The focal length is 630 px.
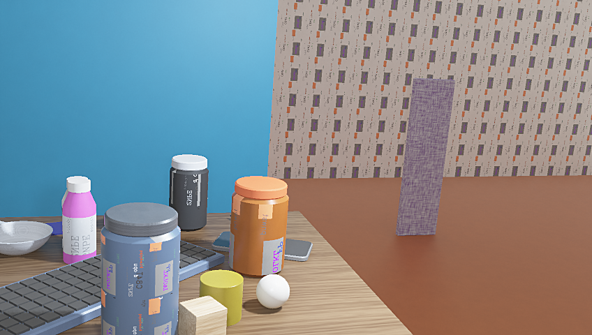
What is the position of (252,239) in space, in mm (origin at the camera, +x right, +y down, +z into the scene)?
(-61, 100, 873)

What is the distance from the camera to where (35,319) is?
2.283 ft

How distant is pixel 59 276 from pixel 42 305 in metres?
0.08

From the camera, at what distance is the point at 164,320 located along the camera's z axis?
2.191 ft

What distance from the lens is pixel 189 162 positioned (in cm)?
102.4

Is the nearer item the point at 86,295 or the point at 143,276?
the point at 143,276

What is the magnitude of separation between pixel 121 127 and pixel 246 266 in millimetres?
624

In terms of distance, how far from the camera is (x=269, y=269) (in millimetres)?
889

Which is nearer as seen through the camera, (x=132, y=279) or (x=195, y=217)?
(x=132, y=279)

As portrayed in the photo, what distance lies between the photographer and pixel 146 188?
4.668ft

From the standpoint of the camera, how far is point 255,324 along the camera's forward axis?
0.76 m

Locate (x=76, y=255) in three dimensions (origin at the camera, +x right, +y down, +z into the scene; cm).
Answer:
(-30.9, 12.4, 88.6)

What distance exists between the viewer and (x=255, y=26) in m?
1.40

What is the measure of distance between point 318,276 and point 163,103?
2.126 ft

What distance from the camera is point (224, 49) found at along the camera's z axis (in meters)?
1.40

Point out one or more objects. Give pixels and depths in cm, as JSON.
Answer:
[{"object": "jar", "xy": [140, 270], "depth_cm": 63.9}, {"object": "ball", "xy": [272, 291], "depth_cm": 78.0}, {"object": "bowl", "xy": [23, 234], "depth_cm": 95.8}]

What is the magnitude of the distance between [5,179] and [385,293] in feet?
6.25

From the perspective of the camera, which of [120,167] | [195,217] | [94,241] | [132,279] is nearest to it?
[132,279]
